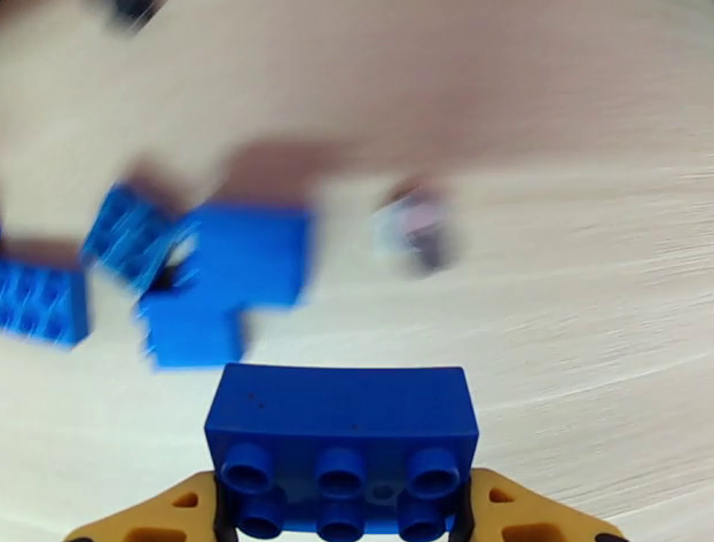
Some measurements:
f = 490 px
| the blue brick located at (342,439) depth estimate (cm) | 7.5 |
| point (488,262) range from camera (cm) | 18.3 |
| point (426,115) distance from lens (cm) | 17.0 |
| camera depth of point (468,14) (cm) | 16.0 |
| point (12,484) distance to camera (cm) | 22.2 |
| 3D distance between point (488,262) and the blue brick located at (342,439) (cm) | 12.4 |
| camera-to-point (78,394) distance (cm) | 20.2 |
